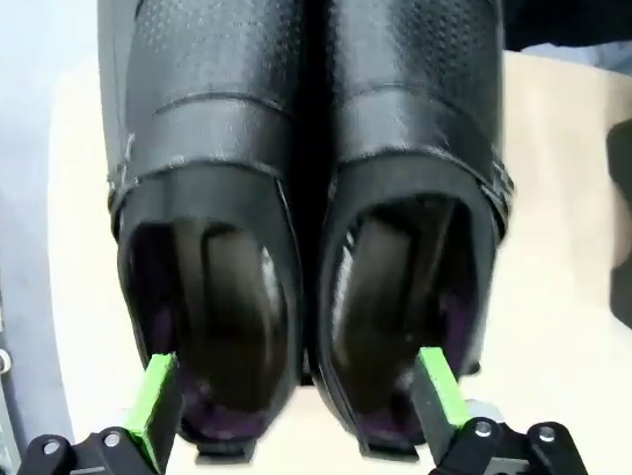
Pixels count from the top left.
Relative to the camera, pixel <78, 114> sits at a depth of 296mm.
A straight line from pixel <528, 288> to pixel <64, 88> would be 416mm long.
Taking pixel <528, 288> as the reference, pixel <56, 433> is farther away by 947mm.
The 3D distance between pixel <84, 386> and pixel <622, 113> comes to 532mm.
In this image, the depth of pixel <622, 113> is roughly 300mm.
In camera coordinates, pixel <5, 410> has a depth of 1134mm.
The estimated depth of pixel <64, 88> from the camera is 296mm.
